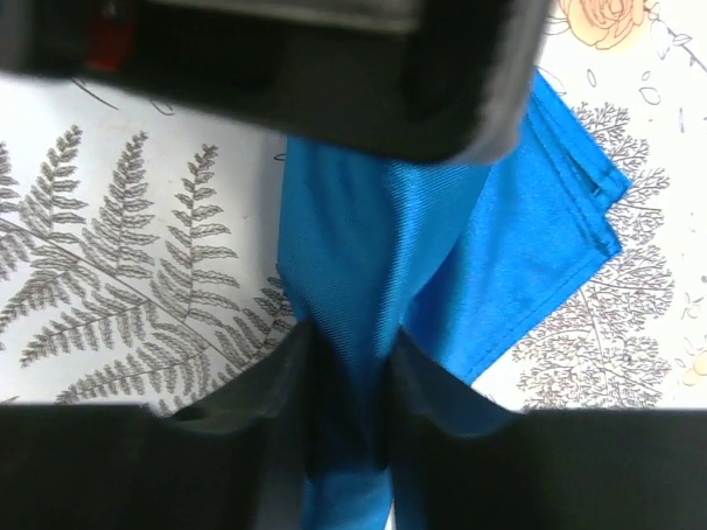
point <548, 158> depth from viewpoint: 14.6 cm
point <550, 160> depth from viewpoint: 14.7 cm
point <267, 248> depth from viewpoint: 14.5 cm
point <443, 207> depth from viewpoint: 11.8 cm
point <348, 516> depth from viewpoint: 12.7 cm
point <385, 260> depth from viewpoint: 11.2 cm
